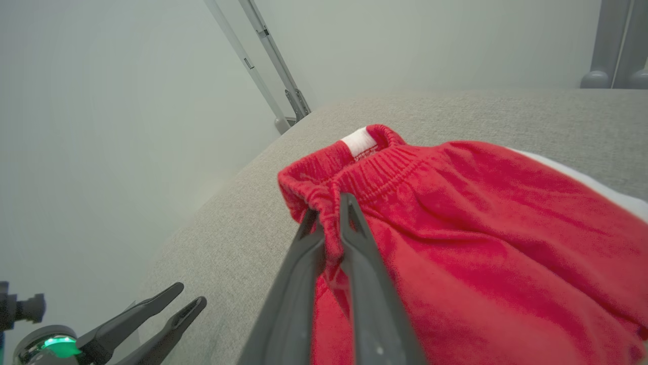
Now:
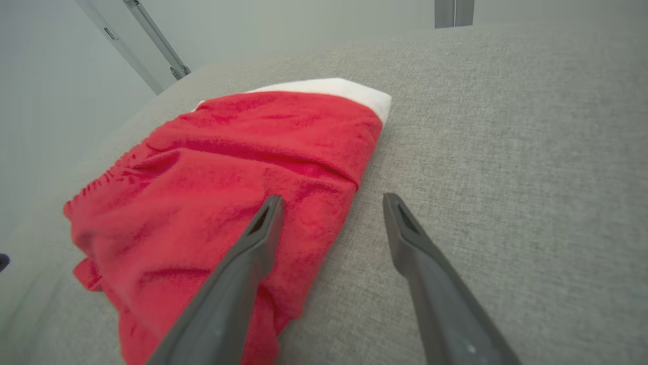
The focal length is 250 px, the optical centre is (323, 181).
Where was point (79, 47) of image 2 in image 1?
[224, 74]
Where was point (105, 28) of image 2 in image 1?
[245, 58]
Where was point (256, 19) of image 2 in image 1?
[376, 53]
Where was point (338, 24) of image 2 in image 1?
[468, 62]
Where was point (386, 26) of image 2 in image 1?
[528, 68]
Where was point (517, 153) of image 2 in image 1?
out of view
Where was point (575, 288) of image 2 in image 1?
out of view
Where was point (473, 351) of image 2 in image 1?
on the gripper
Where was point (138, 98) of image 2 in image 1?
[260, 118]
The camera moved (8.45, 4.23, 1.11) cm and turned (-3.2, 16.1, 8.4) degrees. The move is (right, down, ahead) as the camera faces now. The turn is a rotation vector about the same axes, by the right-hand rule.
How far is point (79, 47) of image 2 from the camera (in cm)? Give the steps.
Match in image 1: (224, 74)
Lens distortion: too large to triangulate
Depth by eye ~ 61.5 cm
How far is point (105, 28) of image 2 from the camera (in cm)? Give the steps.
Match in image 1: (245, 58)
Lens distortion: too large to triangulate
Depth by eye ~ 66.0 cm
